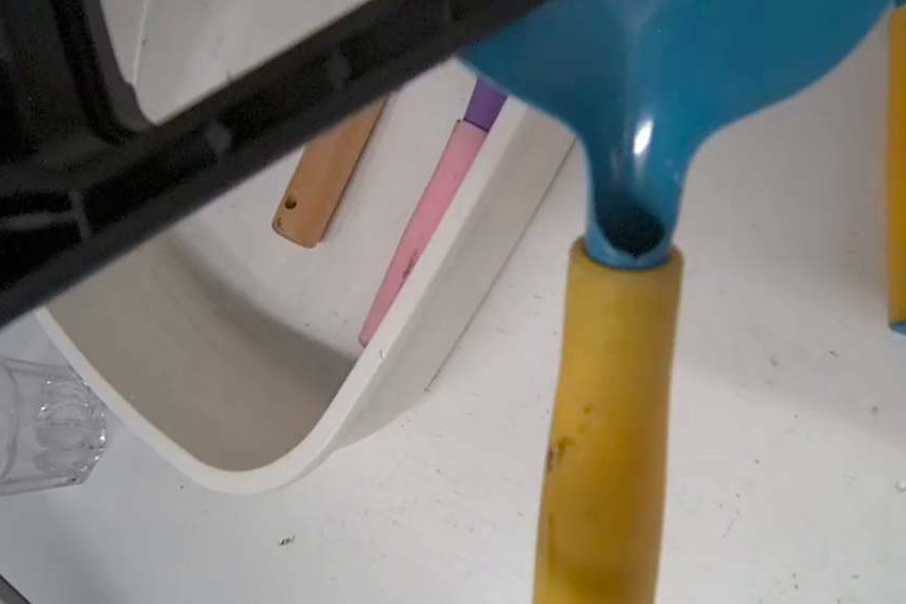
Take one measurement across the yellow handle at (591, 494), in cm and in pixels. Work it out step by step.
Physical size ≈ 1.9 cm
Opposite edges: (542, 490), (663, 502)
Apparent size = √((663 - 542)² + (502 - 490)²) = 122 px
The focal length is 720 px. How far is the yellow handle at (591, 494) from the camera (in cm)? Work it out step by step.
Distance = focal length · physical size / apparent size = 720 · 1.9 / 122 = 11.2 cm
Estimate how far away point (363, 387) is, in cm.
24.1
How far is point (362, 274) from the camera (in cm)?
34.2
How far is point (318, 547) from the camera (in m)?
0.339
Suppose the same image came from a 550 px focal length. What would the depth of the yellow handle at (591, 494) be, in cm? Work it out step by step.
Distance = focal length · physical size / apparent size = 550 · 1.9 / 122 = 8.6 cm
